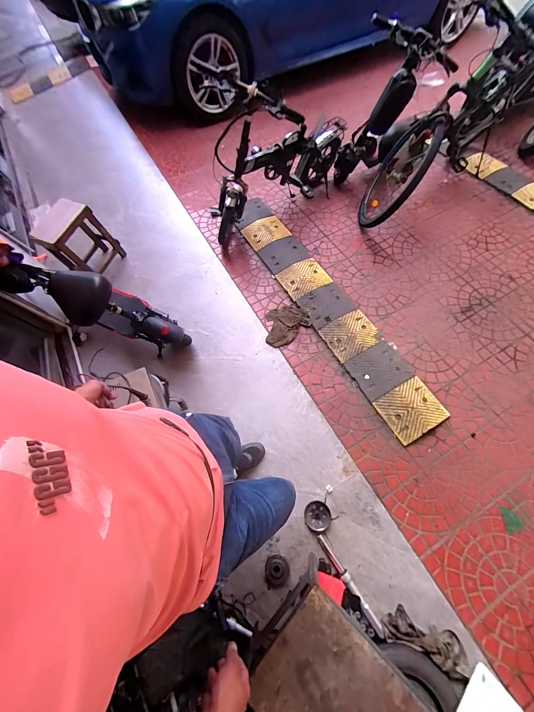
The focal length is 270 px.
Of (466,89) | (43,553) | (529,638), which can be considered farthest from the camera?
(466,89)

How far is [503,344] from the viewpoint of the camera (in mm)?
1529

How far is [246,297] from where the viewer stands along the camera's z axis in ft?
5.677

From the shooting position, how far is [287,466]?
4.331 ft

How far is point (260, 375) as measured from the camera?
5.031 feet

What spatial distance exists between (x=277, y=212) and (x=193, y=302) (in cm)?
96.7

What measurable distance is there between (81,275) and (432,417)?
1.730 m

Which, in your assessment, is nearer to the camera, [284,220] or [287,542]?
[287,542]

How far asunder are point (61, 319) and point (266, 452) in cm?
153.6

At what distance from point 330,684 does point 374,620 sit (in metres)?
0.404

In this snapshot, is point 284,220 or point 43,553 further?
point 284,220

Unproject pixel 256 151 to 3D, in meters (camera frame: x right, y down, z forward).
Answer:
(-0.064, -1.245, 1.661)

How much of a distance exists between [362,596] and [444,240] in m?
2.123

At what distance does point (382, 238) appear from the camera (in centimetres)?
191.3

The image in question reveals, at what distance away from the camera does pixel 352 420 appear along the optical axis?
4.550 ft

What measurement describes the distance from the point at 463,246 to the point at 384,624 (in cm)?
215.0

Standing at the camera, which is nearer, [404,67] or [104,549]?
[104,549]

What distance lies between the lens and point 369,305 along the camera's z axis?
167.5 cm

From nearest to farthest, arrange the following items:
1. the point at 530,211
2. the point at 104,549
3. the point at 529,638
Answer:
the point at 104,549, the point at 529,638, the point at 530,211

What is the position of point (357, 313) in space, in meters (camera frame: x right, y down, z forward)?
(0.534, -0.251, 1.611)

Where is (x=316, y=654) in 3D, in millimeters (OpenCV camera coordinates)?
(146, 872, 797)

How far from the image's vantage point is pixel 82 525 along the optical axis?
0.706 feet

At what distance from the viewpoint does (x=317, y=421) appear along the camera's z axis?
139.3 cm
